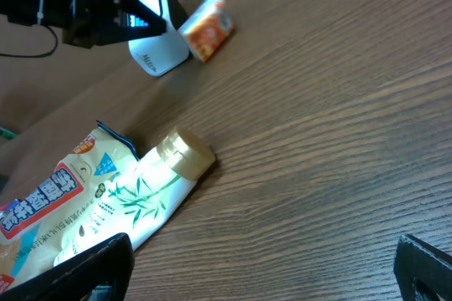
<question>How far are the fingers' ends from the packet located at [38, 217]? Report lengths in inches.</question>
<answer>I'd put it at 12.1 inches.</answer>
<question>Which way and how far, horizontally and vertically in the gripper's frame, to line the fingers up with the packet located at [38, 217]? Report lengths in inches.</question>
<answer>Go 9.4 inches left and 4.5 inches down.</answer>
